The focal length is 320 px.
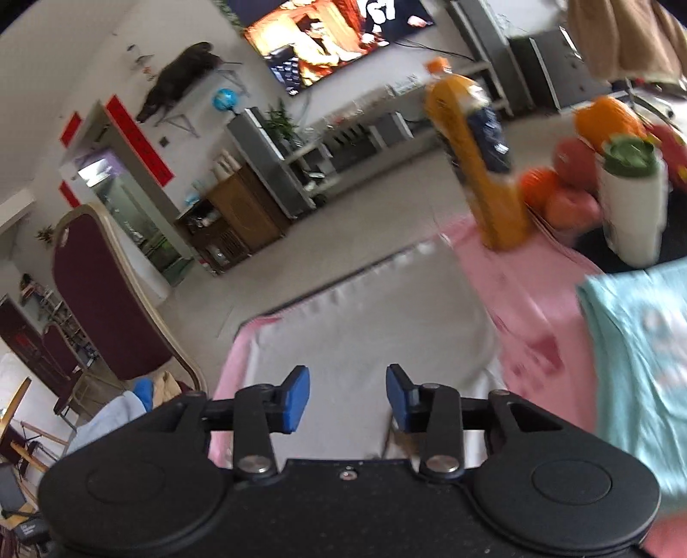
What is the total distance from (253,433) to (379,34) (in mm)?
2366

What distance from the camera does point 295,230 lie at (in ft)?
7.609

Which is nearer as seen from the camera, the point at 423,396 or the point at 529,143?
the point at 423,396

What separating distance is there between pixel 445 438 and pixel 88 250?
2.507 feet

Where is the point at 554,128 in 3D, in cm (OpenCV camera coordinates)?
(120.6, -99.9, 141.9)

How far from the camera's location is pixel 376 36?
1.614 meters

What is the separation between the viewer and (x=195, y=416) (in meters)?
0.073

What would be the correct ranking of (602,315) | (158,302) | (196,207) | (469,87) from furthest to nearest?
(158,302)
(196,207)
(469,87)
(602,315)

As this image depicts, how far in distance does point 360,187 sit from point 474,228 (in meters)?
1.877

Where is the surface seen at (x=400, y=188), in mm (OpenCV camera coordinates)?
(309, -677, 1884)

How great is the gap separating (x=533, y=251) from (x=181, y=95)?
251.2 cm

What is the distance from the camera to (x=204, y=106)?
1.966 metres

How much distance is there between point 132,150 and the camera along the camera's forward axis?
2.272m

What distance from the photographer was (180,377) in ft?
2.059

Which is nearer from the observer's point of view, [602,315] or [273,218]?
[602,315]

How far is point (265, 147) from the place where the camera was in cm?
204.3

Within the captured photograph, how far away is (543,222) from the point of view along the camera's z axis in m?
0.392

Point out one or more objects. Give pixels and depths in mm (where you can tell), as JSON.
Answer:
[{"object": "tall orange drink bottle", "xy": [477, 168], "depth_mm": 364}, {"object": "folded mint-green garment", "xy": [636, 352]}]
